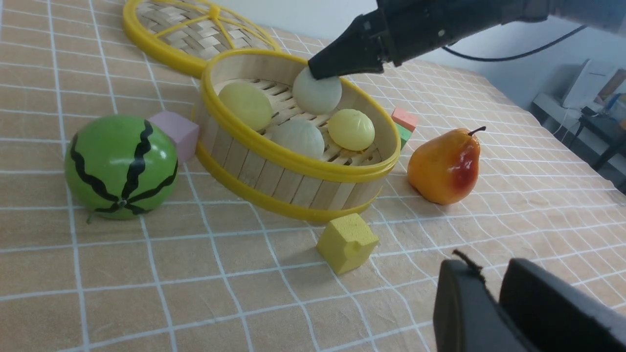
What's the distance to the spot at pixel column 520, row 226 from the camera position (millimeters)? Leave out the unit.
583
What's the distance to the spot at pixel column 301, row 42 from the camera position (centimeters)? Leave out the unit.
80.2
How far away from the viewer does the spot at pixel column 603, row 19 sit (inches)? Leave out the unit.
14.8
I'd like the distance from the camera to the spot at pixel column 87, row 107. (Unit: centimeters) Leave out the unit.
41.8
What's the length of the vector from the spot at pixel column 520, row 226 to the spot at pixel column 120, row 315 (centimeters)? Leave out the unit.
49.7
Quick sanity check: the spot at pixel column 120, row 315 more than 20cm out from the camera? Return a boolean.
True
